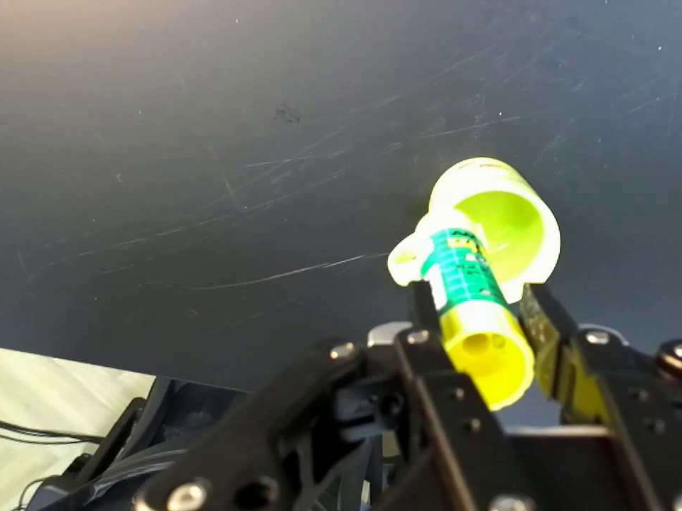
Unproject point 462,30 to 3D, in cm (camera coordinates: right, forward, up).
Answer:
(9.0, 37.8, 16.6)

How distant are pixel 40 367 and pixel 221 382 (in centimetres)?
122.6

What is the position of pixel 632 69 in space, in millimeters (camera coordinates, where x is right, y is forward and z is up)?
(215, 369, 138)

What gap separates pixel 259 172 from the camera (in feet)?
1.452

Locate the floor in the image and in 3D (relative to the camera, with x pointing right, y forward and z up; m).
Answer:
[13,397], at (-0.928, 1.578, -0.405)

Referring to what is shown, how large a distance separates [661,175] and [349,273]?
0.268 meters

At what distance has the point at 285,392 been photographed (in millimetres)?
106

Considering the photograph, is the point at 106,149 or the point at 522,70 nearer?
the point at 522,70

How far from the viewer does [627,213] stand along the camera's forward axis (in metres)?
0.409

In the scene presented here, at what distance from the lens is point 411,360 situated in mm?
117

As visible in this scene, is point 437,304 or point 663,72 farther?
point 663,72

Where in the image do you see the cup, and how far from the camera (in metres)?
(530, 227), 0.396 metres

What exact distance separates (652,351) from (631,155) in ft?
0.610

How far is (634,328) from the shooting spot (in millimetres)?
446

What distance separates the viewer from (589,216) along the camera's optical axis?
1.358ft

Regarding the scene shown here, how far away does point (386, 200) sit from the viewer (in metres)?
0.435

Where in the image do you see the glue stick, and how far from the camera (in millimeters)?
[465,274], 179 millimeters

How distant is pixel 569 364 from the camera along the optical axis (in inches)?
4.95

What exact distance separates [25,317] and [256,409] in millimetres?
521

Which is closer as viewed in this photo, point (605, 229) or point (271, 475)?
point (271, 475)
